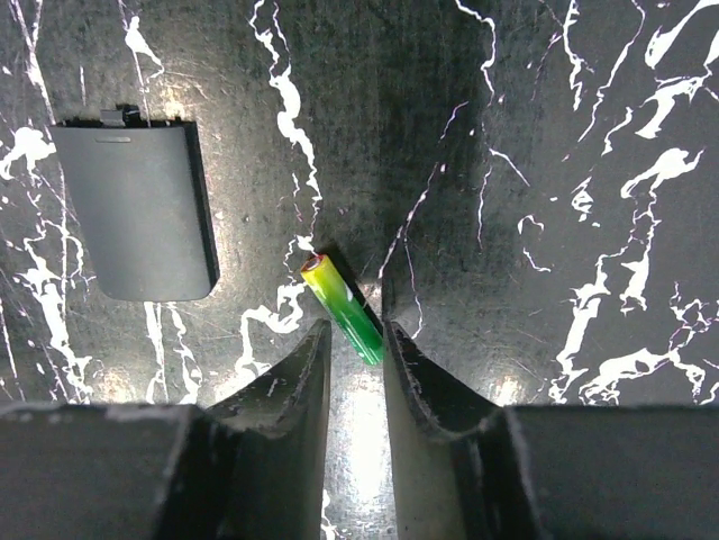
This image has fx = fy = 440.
How much distance separates the camera from the point at (337, 501)?
A: 4.0 inches
B: 34.4 inches
C: 16.8 inches
D: 8.2 inches
D: 8.2 inches
Out of the point at (635, 350) and the point at (513, 198), which one is the farther away?
A: the point at (635, 350)
B: the point at (513, 198)
A: the point at (635, 350)
How far away from the viewer does the point at (116, 207) sit?
A: 5.2 inches
B: 8.3 inches
A: 5.2 inches
How far is it from the point at (604, 298) over to the point at (116, 207)?
A: 10.5 inches
B: 6.4 inches
B: 6.4 inches
Taking depth into account, what's the distance between the point at (292, 383) and the point at (337, 501)?
A: 5.7 inches
B: 3.8 inches
A: 5.7 inches
Seen from the camera, which is farther off, the point at (292, 383) or the point at (604, 298)?
A: the point at (292, 383)
B: the point at (604, 298)
B: the point at (604, 298)
